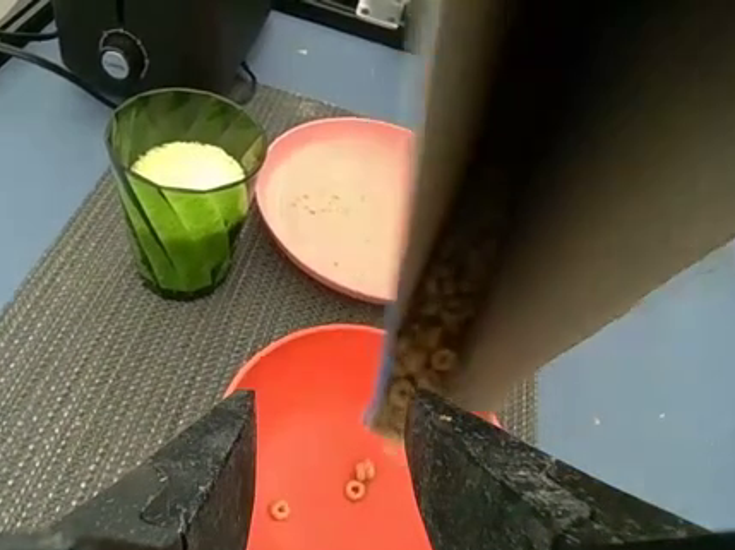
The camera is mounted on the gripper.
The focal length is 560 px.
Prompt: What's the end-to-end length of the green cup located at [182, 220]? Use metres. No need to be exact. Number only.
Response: 0.12

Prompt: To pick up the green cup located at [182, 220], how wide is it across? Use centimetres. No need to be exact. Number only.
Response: 8

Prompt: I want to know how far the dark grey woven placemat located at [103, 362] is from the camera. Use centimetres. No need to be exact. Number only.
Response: 34

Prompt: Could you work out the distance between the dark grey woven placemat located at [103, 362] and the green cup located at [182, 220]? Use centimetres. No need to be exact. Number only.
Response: 10

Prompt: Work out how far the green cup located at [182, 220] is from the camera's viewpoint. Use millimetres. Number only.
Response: 306

